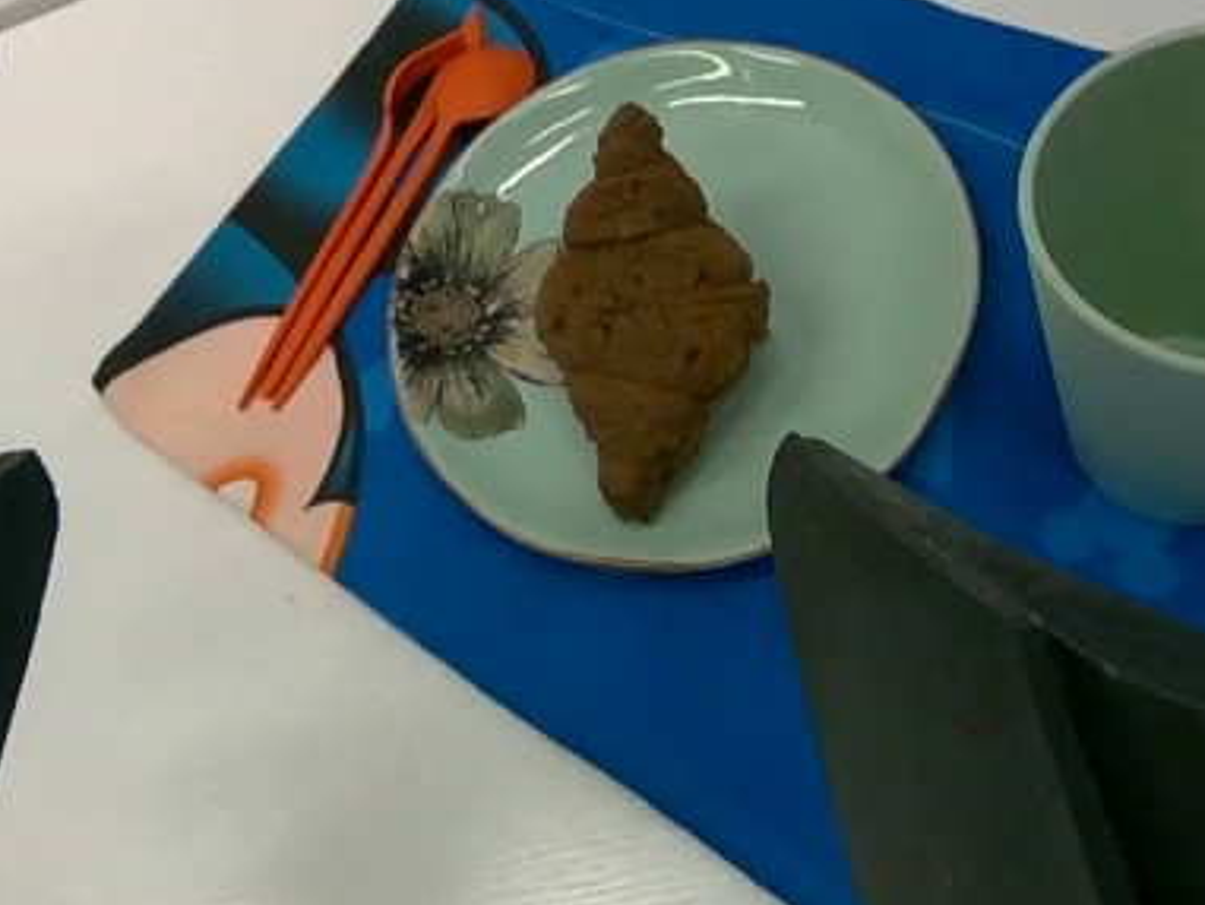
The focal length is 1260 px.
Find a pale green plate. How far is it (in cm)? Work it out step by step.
Location: (830, 178)
Endpoints: (430, 466), (932, 136)
Size in the image = √((932 - 430)² + (466 - 136)²) = 601 px
Actual size ≈ 19.7 cm
Depth = focal length · actual size / size in the image = 1260 · 19.7 / 601 = 41.3 cm
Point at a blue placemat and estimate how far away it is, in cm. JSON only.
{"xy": [659, 675], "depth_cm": 37.3}
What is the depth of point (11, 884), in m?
0.424
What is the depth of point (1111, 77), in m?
0.279
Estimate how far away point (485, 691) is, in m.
0.393
